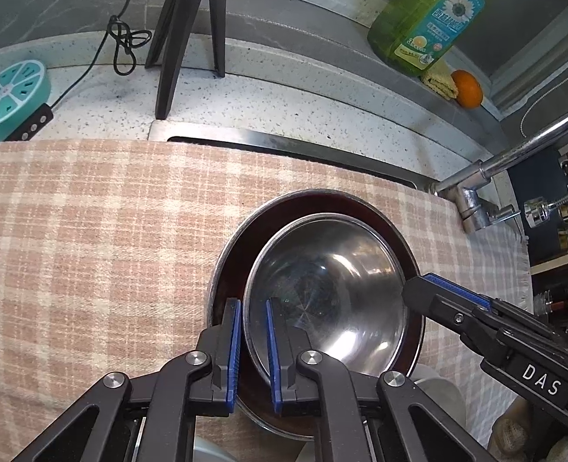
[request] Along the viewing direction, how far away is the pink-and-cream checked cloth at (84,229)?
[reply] 0.158 meters.
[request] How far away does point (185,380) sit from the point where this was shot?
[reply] 0.065 meters.
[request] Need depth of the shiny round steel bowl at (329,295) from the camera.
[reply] 0.172 meters.
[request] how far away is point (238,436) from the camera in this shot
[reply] 0.157 meters.
